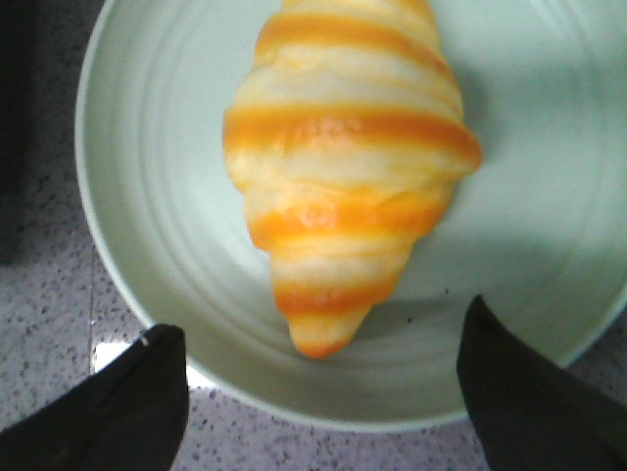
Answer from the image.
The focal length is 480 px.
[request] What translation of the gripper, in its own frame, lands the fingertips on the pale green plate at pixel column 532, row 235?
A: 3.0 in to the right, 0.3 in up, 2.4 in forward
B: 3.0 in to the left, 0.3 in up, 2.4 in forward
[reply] A
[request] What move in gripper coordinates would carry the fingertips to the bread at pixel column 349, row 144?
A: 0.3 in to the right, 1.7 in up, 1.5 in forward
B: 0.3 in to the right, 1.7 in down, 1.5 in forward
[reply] A
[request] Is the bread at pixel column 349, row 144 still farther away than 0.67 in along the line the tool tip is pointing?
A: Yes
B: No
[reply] A
